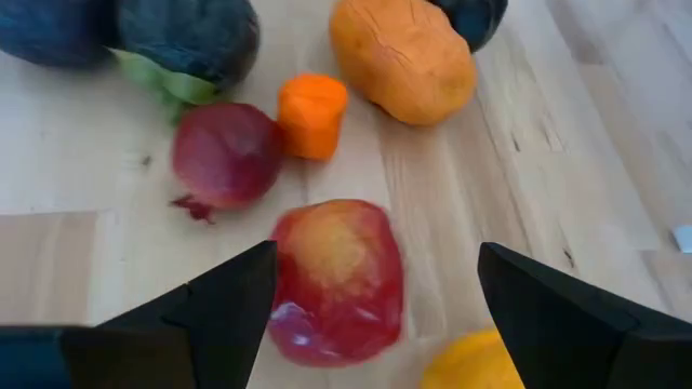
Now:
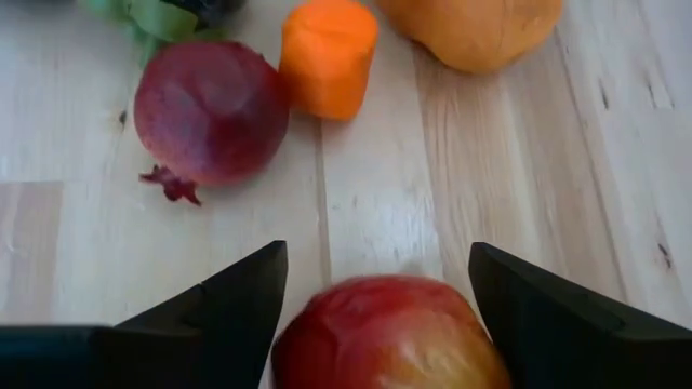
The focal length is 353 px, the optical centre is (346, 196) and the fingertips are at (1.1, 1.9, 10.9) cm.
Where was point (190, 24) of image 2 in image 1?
[209, 91]
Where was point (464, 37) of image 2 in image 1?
[408, 100]
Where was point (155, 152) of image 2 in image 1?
[186, 183]
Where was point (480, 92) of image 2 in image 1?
[425, 140]
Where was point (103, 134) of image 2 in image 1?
[130, 174]
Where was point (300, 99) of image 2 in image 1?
[292, 145]
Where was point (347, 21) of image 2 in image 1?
[326, 89]
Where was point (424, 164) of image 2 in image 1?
[385, 193]
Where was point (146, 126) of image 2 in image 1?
[183, 163]
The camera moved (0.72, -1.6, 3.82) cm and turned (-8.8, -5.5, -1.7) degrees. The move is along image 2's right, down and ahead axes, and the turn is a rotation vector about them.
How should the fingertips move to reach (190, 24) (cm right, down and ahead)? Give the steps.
In image 1: (209, 91)
Lens distortion: small
With the camera's turn undone = (209, 91) rotated by (8.8, 5.5, 1.7) degrees = (244, 29)
Disparity in x = 244 - 190 = 54 px
Pixels from centre = 244 - 346 = -102 px
Depth = (focal length * move right - pixels from centre * move ahead) / disparity = (353 * 0.72 - (-102) * 3.82) / 54 = (254.16 - (-389.64)) / 54 = 643.8 / 54 = 11.9 cm
Right of the camera = (x - centre x) * depth / focal length = (190 - 346) * 11.9 / 353 = -5.3 cm
Down from the camera = (y - centre y) * depth / focal length = (24 - 196) * 11.9 / 353 = -5.8 cm
From the fingertips = (right, down, depth) - fingertips = (-5.3, -5.8, 11.9) - (1.1, 1.9, 10.9) = (-6.4, -7.7, 1.0) cm
Between the fingers? no
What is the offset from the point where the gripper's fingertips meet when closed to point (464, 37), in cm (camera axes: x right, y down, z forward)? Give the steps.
In image 1: (408, 100)
Lens distortion: small
With the camera's turn undone = (408, 100) rotated by (8.8, 5.5, 1.7) degrees = (452, 38)
Disparity in x = 452 - 464 = -12 px
Pixels from centre = 452 - 346 = 106 px
Depth = (focal length * move right - pixels from centre * move ahead) / disparity = (353 * 0.72 - 106 * 3.82) / (-12) = (254.16 - 404.92) / (-12) = -150.76 / (-12) = 12.6 cm
Right of the camera = (x - centre x) * depth / focal length = (464 - 346) * 12.6 / 353 = 4.2 cm
Down from the camera = (y - centre y) * depth / focal length = (37 - 196) * 12.6 / 353 = -5.7 cm
From the fingertips = (right, down, depth) - fingertips = (4.2, -5.7, 12.6) - (1.1, 1.9, 10.9) = (3.1, -7.6, 1.7) cm
Between the fingers? no
